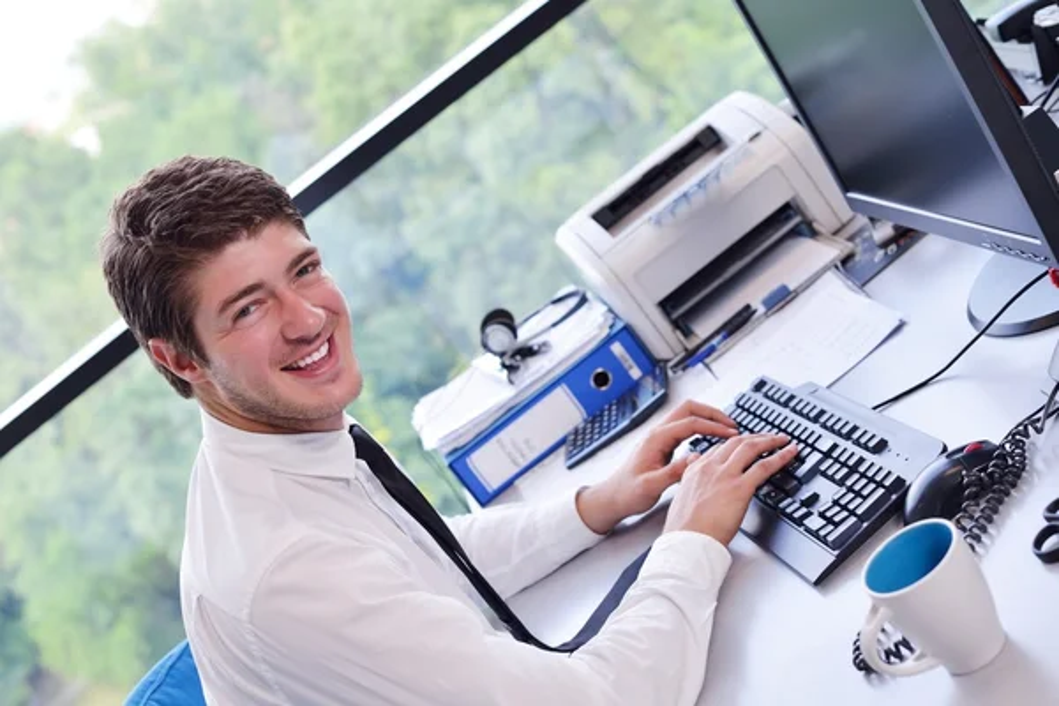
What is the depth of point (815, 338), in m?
1.64
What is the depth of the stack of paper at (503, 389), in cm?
196.8
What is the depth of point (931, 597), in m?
0.87
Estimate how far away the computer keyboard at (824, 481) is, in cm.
122.4
